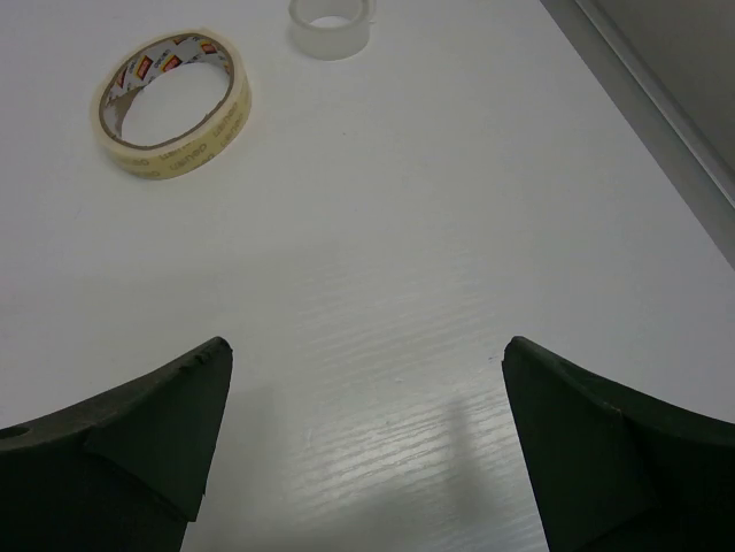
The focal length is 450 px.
In this picture, how far from the camera is the spot at pixel <712, 188>?
That's 24.6cm.
Distance from the spot at pixel <712, 188> to the spot at pixel <621, 185>?
My estimate is 5.4cm.
From this vantage point, how far off is the spot at pixel <621, 185>?
Roughly 24.0cm from the viewpoint.
Along the viewing direction, how far away is the spot at pixel <603, 45>?
Depth: 29.9cm.
Depth of the spot at pixel <582, 93> from the viewer?
Roughly 27.1cm.
How far from the camera would you say the spot at pixel <225, 116> is?
Roughly 24.5cm.
Work out how far the spot at pixel <283, 229> is from the camera's viewpoint.
23.1cm.
The spot at pixel <279, 207> is how far from the camera?
That's 23.7cm.
